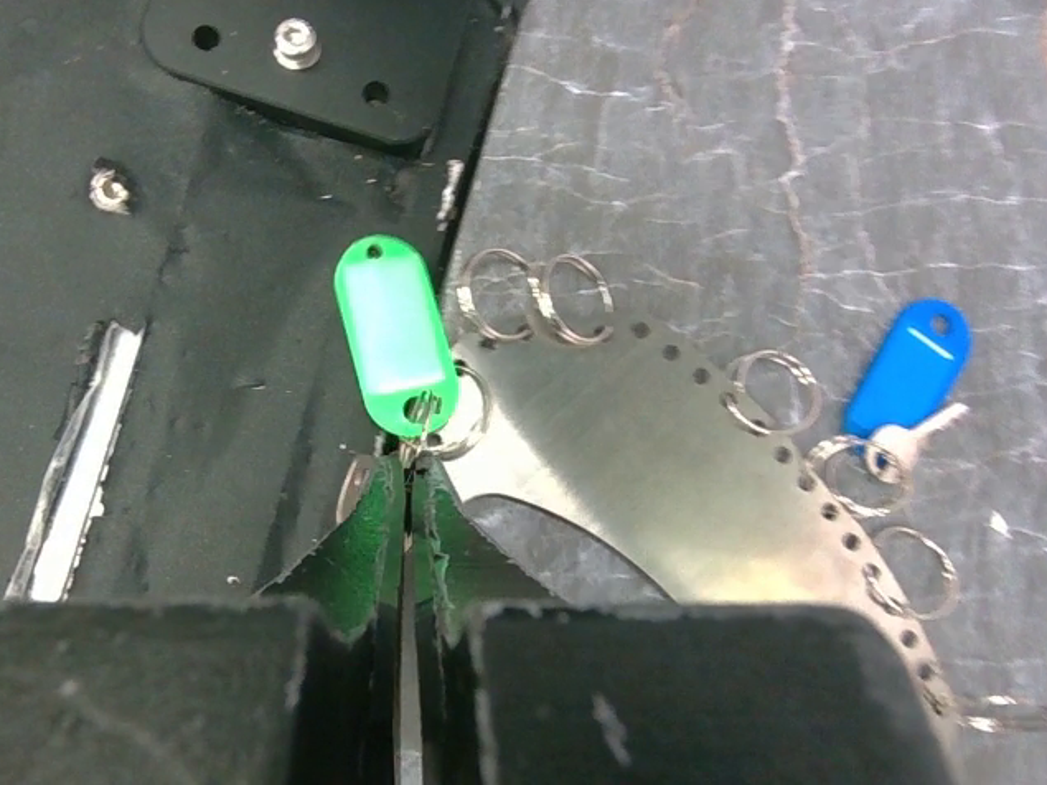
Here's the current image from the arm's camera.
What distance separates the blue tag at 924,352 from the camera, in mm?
186 millimeters.

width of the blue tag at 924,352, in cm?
2.3 centimeters.

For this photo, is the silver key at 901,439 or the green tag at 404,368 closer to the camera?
The green tag.

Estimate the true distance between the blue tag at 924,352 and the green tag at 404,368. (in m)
0.143 meters.

